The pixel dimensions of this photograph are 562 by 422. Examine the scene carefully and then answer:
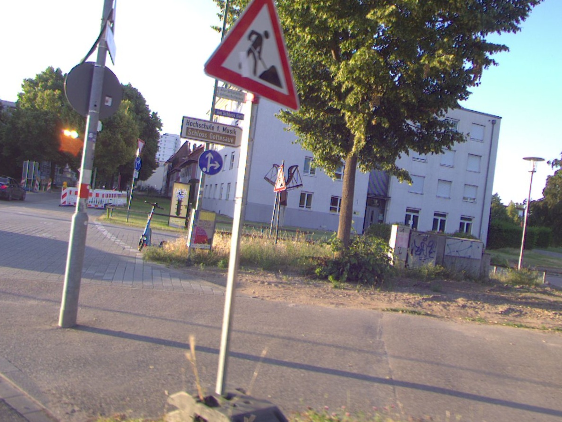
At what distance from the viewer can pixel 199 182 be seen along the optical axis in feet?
207

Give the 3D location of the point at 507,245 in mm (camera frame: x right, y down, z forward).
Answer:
(21470, 3132, 43400)

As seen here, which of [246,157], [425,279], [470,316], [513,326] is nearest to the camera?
[513,326]

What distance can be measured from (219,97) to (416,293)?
633 centimetres

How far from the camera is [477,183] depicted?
138 ft

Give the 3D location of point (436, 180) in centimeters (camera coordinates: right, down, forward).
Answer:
(1378, -261, 4083)

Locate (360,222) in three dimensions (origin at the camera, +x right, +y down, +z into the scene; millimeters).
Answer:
(6726, 932, 38884)

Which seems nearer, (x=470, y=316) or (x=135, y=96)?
(x=470, y=316)

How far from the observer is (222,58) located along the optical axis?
8.86 feet

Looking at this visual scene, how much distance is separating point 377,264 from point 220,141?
4.79 meters

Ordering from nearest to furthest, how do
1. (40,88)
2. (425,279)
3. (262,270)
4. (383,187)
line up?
(262,270) < (425,279) < (383,187) < (40,88)

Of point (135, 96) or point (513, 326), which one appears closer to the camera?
point (513, 326)

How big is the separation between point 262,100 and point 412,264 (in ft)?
38.1

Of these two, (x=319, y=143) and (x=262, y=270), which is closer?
(x=262, y=270)

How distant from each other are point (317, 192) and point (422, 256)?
24166 millimetres

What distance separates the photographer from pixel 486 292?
12.1m

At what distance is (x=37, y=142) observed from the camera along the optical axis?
6106cm

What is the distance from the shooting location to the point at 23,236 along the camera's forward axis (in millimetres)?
12353

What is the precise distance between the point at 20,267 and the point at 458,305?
8.07 meters

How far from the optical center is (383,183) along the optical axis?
40.2 m

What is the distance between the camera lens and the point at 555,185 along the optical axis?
6792cm

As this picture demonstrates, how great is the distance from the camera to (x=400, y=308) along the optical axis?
27.3ft

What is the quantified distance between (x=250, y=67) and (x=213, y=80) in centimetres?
31
